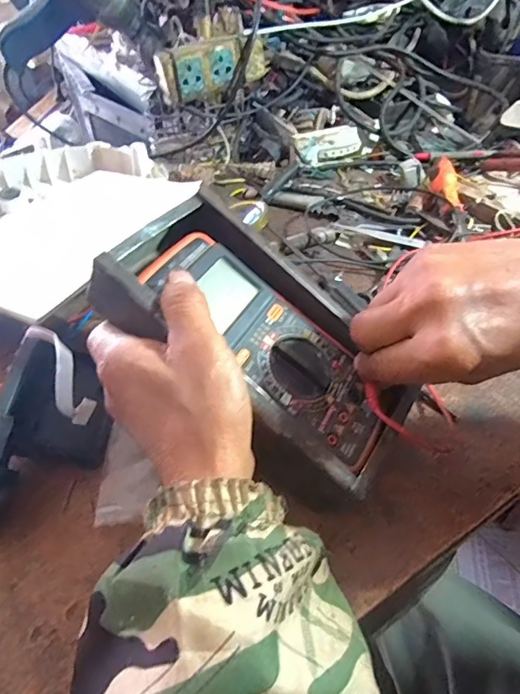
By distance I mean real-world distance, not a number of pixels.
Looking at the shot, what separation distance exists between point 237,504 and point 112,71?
109.4 centimetres

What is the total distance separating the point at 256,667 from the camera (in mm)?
167

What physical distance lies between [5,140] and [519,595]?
2199 millimetres

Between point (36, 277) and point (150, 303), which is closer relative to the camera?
point (150, 303)

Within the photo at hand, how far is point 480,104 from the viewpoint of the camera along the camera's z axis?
698 millimetres

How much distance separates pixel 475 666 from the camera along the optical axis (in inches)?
18.48

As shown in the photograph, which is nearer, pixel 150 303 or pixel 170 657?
pixel 170 657

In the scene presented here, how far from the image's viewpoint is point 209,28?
1.900 feet

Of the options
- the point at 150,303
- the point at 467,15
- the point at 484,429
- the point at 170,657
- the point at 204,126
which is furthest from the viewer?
the point at 467,15

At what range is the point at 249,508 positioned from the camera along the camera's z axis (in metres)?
0.215

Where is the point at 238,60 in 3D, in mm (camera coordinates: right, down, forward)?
(-27, -356, 581)

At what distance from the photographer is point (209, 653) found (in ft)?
0.545

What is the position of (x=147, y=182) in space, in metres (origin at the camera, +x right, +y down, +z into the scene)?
(-0.113, -0.165, 0.469)

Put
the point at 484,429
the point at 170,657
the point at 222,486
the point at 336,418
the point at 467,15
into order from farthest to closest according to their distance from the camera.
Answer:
the point at 467,15 → the point at 484,429 → the point at 336,418 → the point at 222,486 → the point at 170,657

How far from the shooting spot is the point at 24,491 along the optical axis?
30.4 cm

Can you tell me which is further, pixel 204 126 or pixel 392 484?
pixel 204 126

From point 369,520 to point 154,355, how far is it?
17.1 cm

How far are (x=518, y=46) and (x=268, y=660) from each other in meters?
0.835

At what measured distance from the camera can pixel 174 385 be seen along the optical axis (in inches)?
9.07

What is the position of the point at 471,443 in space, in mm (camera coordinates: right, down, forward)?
(152, 69, 335)

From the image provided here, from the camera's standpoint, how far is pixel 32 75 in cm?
199.4

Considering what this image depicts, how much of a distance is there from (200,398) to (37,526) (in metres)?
0.154

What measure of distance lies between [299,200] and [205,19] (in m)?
0.256
